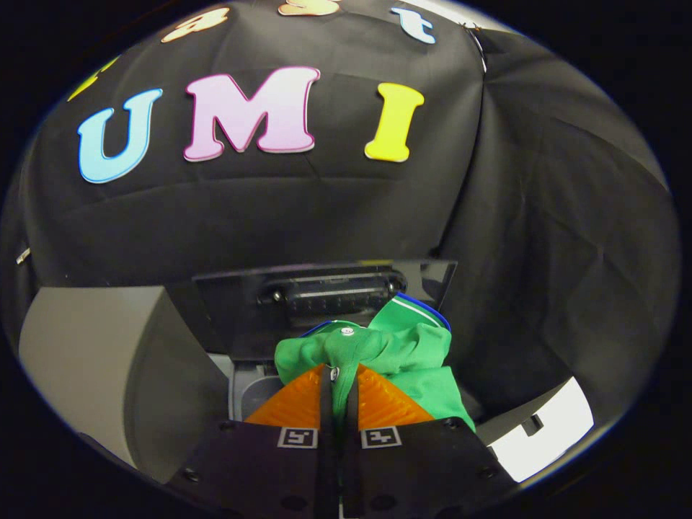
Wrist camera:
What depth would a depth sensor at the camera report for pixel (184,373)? The camera is 22.3 centimeters from pixel (184,373).
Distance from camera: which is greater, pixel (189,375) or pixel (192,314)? Pixel (192,314) is further.
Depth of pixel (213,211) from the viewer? Roughly 58.2 centimeters from the viewpoint.
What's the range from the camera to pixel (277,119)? I'd say 49.3 centimeters.
